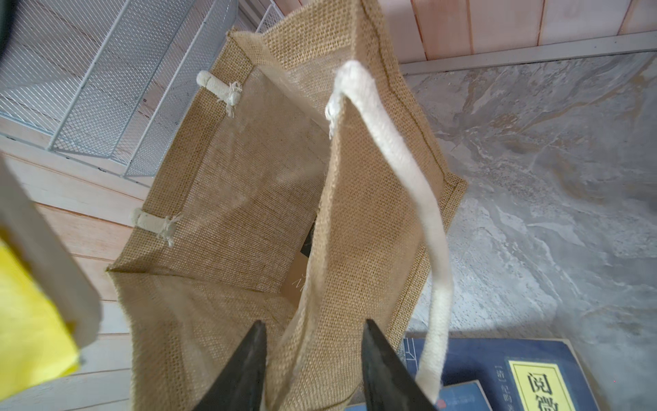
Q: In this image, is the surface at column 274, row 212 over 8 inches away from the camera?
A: yes
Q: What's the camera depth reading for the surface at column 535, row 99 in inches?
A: 10.0
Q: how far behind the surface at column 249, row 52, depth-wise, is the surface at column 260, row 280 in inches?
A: 3.1
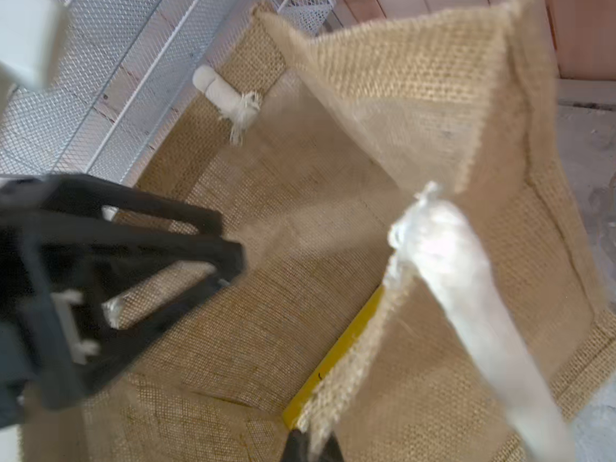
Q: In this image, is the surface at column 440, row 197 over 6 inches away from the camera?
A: no
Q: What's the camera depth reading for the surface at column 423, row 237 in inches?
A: 2.8
